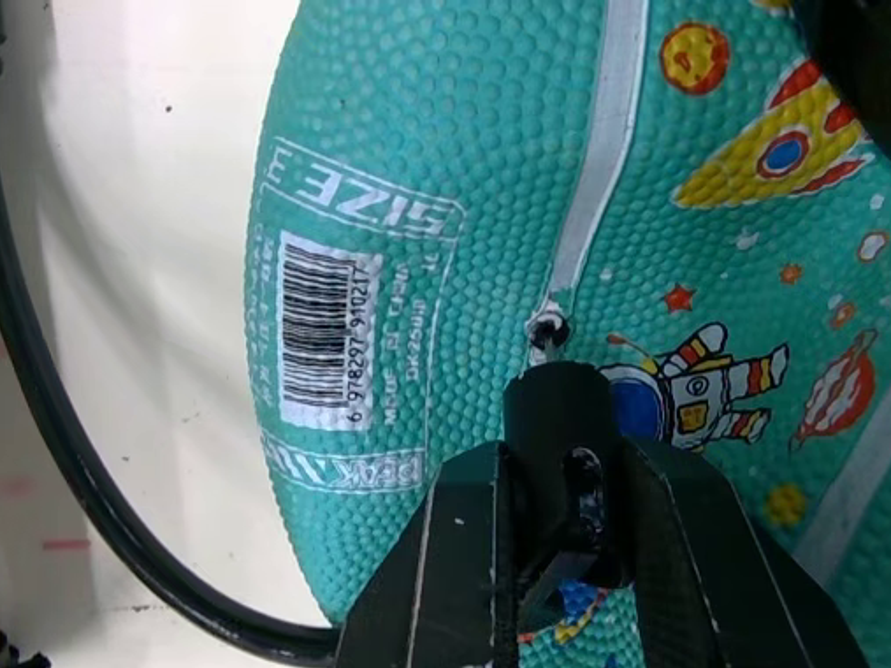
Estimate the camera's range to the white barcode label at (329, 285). 9.6 cm
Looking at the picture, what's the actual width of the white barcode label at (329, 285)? 1.3 cm
